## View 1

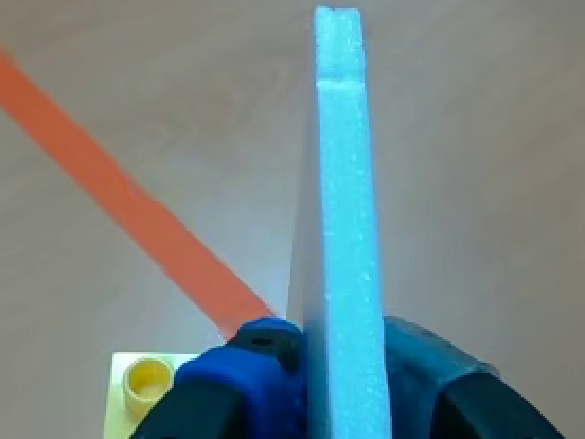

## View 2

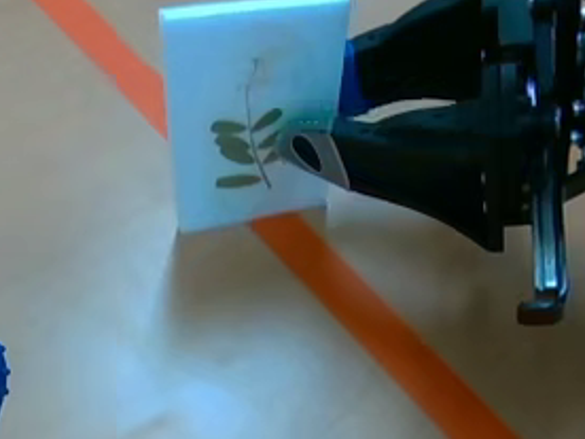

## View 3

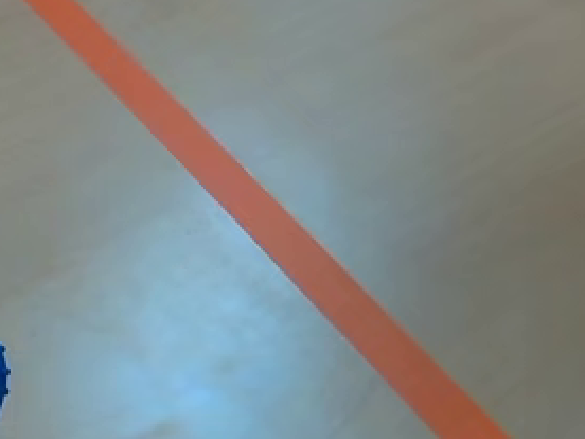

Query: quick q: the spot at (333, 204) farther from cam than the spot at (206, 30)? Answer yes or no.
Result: No.
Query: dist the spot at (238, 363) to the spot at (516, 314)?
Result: 4.1 inches.
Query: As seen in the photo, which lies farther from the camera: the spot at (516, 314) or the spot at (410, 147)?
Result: The spot at (410, 147).
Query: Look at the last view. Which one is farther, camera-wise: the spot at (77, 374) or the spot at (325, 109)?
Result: The spot at (325, 109).
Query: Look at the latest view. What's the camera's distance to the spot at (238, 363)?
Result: 11.3 inches.
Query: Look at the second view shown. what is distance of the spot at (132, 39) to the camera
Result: 14.8 inches.
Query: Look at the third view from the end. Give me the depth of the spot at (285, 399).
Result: 4.0 inches.
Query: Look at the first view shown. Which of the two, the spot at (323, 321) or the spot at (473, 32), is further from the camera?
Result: The spot at (473, 32).
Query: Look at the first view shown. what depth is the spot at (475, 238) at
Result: 12.6 inches.
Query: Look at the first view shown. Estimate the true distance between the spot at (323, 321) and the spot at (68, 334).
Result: 8.5 inches.
